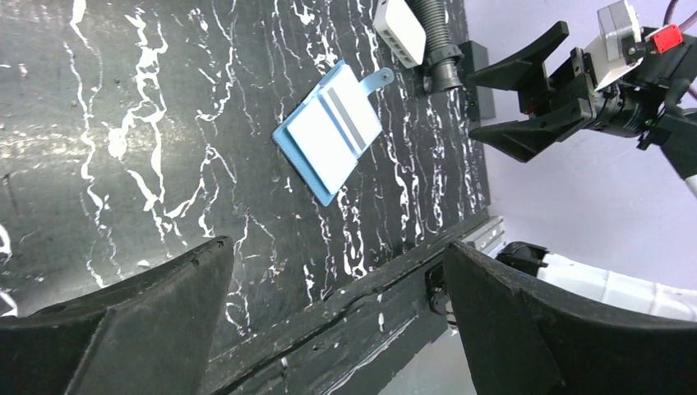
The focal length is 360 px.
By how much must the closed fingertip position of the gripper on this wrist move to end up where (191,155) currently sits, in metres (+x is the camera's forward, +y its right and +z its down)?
(0.143, -0.122, -0.055)

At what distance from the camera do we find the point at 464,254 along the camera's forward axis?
124mm

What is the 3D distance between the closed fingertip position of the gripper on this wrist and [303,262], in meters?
0.239

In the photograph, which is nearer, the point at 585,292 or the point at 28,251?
the point at 28,251

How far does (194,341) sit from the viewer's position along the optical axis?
111 millimetres

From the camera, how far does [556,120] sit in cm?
38.2

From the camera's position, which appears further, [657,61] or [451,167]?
[451,167]

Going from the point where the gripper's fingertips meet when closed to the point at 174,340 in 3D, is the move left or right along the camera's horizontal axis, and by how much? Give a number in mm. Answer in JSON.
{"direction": "left", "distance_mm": 44}

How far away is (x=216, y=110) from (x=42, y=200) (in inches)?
5.69

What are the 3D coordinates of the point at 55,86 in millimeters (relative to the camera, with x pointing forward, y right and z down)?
(227, -186, -74)

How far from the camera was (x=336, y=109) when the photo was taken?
411 millimetres

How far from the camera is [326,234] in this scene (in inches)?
16.12

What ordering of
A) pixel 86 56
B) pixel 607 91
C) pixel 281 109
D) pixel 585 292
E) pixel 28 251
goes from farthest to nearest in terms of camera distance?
pixel 585 292 → pixel 607 91 → pixel 281 109 → pixel 86 56 → pixel 28 251

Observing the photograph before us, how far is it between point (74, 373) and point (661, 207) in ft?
2.903

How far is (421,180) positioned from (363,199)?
0.525ft

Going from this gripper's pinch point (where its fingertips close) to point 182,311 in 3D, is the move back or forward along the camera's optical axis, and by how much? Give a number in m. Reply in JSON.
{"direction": "back", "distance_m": 0.047}

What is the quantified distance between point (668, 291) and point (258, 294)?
0.524m

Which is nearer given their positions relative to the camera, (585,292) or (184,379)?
(184,379)

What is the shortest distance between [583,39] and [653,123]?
38.9 cm

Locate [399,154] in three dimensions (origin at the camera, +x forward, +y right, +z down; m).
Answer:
(0.538, 0.086, -0.070)

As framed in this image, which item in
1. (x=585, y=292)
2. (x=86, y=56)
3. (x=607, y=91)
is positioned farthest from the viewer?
(x=585, y=292)

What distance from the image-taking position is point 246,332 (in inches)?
12.66

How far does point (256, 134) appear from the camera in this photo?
1.129 ft

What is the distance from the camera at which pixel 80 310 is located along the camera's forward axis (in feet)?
0.232

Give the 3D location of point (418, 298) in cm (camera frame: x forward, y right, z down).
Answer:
(55.7, 12.0, 15.3)

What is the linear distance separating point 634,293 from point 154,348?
0.581 meters

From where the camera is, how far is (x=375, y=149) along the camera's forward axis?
0.490m
